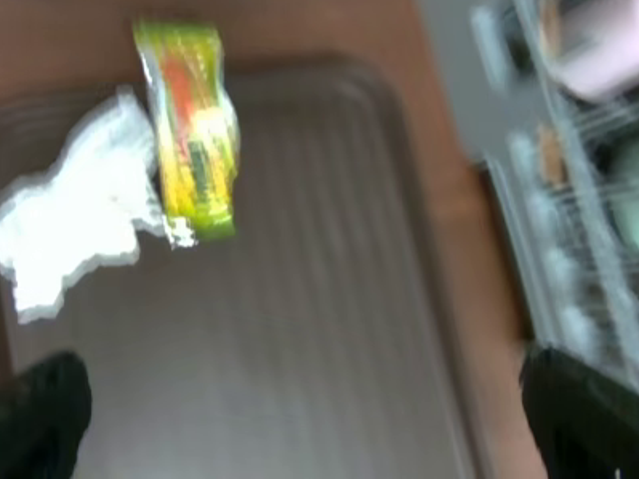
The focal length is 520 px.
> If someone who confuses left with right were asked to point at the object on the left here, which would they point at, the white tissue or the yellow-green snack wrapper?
the yellow-green snack wrapper
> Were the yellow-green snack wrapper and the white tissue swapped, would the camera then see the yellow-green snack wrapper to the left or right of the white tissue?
left
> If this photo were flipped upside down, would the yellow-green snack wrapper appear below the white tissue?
yes
